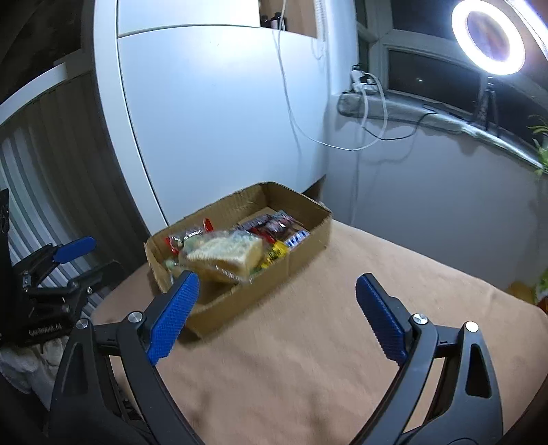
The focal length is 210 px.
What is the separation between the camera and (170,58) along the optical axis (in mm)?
241

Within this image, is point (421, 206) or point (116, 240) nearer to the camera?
point (116, 240)

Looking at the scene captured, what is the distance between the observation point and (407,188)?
61.8 cm

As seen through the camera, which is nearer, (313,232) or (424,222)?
(313,232)

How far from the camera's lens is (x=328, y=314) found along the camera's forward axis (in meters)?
0.243

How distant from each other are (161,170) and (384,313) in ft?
1.197

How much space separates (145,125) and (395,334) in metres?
0.374

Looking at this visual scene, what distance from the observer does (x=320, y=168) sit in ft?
2.536

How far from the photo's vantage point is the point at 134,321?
6.2 cm

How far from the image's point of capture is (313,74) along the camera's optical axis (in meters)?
0.533

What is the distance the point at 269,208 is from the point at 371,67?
1224mm

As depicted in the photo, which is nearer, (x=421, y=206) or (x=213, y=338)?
(x=213, y=338)

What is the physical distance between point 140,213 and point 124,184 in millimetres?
58

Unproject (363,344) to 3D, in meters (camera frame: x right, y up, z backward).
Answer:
(0.106, -0.154, -0.203)

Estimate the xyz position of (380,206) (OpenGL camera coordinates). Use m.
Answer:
(0.394, 0.036, -0.724)

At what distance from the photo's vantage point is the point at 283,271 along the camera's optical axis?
26.6cm

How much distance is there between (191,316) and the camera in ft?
0.599

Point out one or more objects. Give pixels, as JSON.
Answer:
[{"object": "bright ring light", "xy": [488, 37]}, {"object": "blue-and-white bar", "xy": [297, 237]}]
